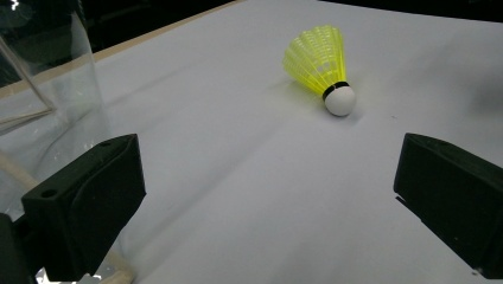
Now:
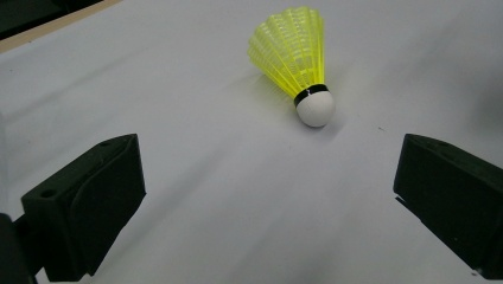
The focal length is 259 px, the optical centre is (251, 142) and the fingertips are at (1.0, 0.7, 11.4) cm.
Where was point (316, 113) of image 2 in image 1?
[341, 103]
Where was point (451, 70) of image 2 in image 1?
[450, 75]
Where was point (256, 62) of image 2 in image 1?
[290, 68]
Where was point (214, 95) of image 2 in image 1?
[254, 96]
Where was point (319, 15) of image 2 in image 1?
[340, 32]
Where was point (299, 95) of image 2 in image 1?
[326, 90]
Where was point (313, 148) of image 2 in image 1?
[337, 134]
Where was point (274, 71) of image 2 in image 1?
[306, 74]
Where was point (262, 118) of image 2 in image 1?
[296, 111]
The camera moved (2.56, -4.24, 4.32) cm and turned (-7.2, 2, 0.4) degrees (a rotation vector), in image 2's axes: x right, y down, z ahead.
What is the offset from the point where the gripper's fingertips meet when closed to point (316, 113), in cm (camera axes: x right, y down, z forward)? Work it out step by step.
Match in image 1: (341, 103)
Lens distortion: small
With the camera's turn undone = (341, 103) rotated by (7.2, -2, -0.4) degrees = (333, 69)
Shift in y = 69 - 113 = -44 px
Pixels from centre = 69 - 142 = -73 px
Depth = (focal length * move down - pixels from centre * move ahead) / shift = (259 * (-4.24) - (-73) * 4.32) / (-44) = (-1098.16 - (-315.36)) / (-44) = -782.8 / (-44) = 17.8 cm
Right of the camera = (x - centre x) * depth / focal length = (316 - 251) * 17.8 / 259 = 4.5 cm
Down from the camera = (y - centre y) * depth / focal length = (113 - 142) * 17.8 / 259 = -2.0 cm
Offset = (right, down, depth) - fingertips = (4.5, -2.0, 17.8) - (1.0, 0.7, 11.4) = (3.5, -2.7, 6.4) cm
Between the fingers? no
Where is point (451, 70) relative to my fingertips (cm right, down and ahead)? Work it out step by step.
Match in image 1: (450, 75)
Lens distortion: small
With the camera's turn undone = (450, 75) rotated by (7.2, -2, -0.4) degrees = (443, 40)
Shift in y = 40 - 70 = -30 px
Pixels from centre = 40 - 142 = -102 px
Depth = (focal length * move down - pixels from centre * move ahead) / shift = (259 * (-4.24) - (-102) * 4.32) / (-30) = (-1098.16 - (-440.64)) / (-30) = -657.52 / (-30) = 21.9 cm
Right of the camera ~ 17.1 cm
Down from the camera ~ -6.2 cm
Offset = (right, down, depth) - fingertips = (17.1, -6.2, 21.9) - (1.0, 0.7, 11.4) = (16.1, -6.9, 10.5) cm
Between the fingers? no
